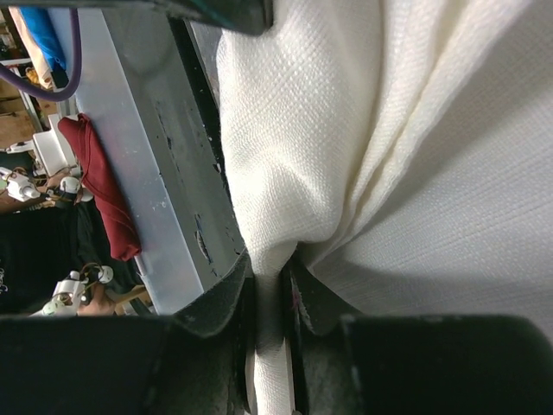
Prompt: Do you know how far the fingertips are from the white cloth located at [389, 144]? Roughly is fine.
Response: 77 mm

